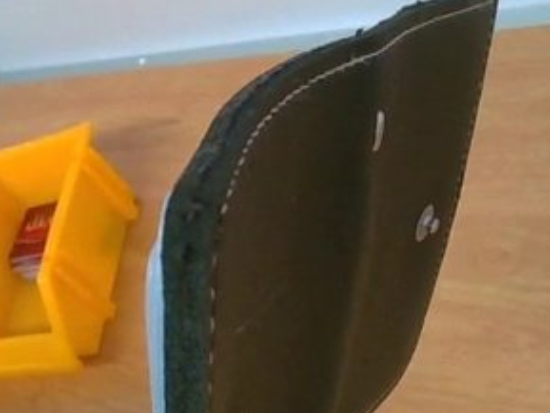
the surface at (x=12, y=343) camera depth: 0.491 metres
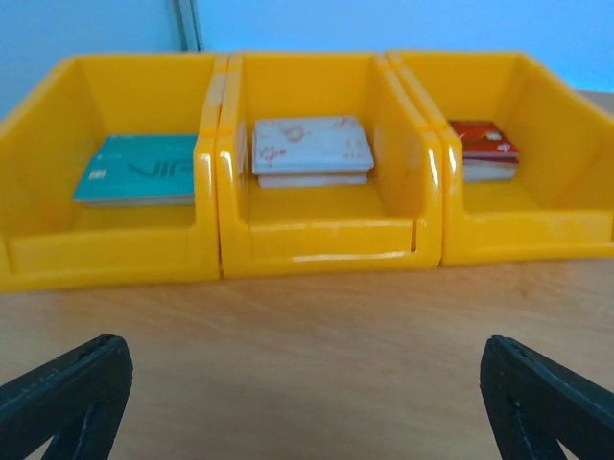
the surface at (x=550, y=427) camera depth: 0.069 metres
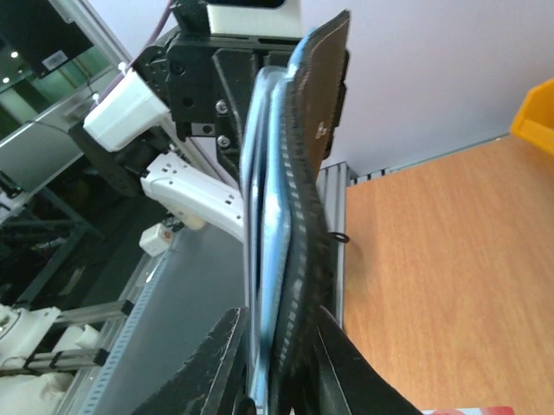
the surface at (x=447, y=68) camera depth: 0.580 metres
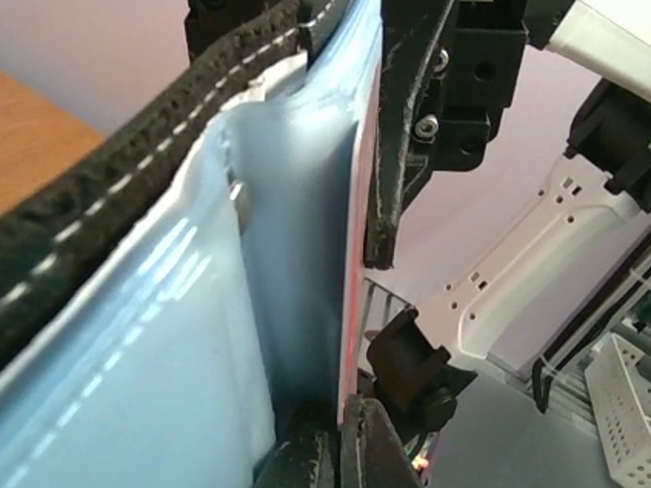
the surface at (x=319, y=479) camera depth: 0.072 metres
